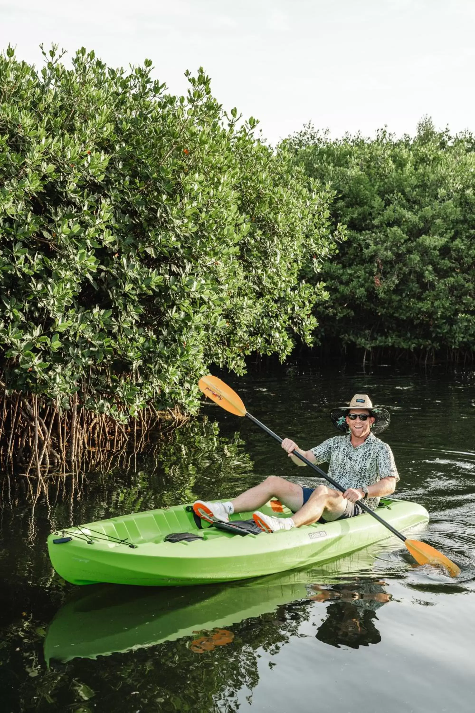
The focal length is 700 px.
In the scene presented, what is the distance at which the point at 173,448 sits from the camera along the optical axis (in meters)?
10.4

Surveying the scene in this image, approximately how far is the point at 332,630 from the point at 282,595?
0.68 metres

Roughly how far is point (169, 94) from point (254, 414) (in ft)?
21.1

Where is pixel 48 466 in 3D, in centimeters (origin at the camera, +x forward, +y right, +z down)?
(827, -222, 129)

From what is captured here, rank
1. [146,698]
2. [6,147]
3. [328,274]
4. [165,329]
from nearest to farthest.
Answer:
[146,698], [6,147], [165,329], [328,274]

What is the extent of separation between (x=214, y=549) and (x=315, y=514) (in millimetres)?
1094

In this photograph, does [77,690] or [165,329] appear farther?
[165,329]

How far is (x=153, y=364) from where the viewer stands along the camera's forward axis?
862 cm

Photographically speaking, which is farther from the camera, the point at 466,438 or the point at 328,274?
the point at 328,274

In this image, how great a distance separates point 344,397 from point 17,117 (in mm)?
9757

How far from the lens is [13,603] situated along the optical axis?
5.07m

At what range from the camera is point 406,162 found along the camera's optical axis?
2194 cm

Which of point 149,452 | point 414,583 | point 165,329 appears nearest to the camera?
point 414,583

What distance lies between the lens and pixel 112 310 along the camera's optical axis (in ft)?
26.6

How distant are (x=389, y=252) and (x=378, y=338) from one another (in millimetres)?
2586

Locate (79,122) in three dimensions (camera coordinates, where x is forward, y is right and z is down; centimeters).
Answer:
(767, -171, -254)

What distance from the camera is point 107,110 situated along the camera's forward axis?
750 cm

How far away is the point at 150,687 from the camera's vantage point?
3.98 meters

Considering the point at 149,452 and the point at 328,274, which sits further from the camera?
the point at 328,274

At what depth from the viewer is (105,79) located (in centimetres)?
804

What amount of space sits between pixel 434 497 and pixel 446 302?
12.6 m

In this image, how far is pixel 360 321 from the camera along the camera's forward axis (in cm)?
2219

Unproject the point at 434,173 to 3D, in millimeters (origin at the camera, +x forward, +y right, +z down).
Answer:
(20719, 5779, -5381)
